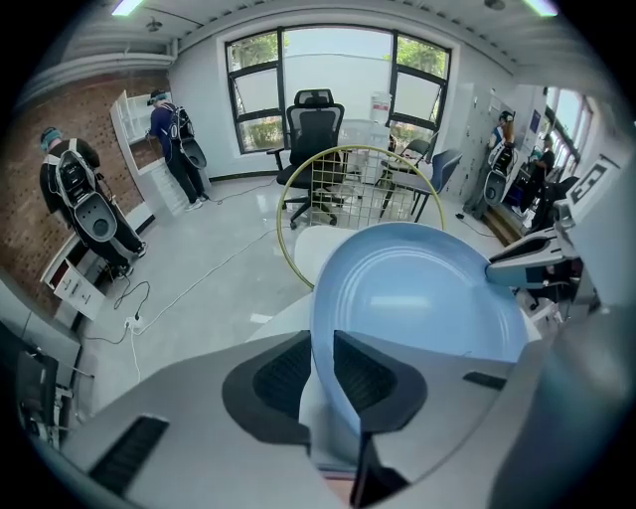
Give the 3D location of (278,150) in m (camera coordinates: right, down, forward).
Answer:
(-0.339, -0.867, 1.050)

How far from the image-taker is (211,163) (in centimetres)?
221.9

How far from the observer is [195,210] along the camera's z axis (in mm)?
1678

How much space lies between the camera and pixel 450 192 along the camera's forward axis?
5.937 feet

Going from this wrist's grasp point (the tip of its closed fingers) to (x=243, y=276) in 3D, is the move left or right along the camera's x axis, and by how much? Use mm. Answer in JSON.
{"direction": "left", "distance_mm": 533}

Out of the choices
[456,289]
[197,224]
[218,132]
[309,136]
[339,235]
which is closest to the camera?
[456,289]

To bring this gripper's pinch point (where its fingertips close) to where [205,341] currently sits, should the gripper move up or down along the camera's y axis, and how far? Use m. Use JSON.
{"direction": "down", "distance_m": 0.422}

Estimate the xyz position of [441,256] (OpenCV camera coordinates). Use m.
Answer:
(0.141, 0.000, 0.148)

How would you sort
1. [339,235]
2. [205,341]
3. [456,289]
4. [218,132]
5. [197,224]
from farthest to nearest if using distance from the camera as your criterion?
1. [218,132]
2. [197,224]
3. [205,341]
4. [339,235]
5. [456,289]

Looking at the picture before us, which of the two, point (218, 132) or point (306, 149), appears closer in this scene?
point (306, 149)

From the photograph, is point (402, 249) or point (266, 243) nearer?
point (402, 249)

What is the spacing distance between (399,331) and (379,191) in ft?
7.093

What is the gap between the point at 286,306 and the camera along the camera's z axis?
2.695ft

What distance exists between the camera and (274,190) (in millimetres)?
1944

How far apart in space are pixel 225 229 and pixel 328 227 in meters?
1.273

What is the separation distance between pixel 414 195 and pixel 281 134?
7.754 ft

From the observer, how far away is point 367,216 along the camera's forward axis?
4.868 ft

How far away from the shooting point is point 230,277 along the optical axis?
3.128 ft

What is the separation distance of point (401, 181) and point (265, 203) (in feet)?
4.783

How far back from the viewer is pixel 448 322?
0.126 m

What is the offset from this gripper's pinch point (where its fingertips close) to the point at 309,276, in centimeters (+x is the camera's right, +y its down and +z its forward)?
(-3.7, 0.0, 29.0)

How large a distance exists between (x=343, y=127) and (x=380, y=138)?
0.529 meters

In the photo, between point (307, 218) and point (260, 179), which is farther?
point (260, 179)

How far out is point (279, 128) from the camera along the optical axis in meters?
2.045

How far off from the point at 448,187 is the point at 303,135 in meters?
2.216

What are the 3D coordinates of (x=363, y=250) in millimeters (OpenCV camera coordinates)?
(42, -7, 144)

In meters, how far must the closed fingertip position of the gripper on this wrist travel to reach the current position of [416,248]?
0.125
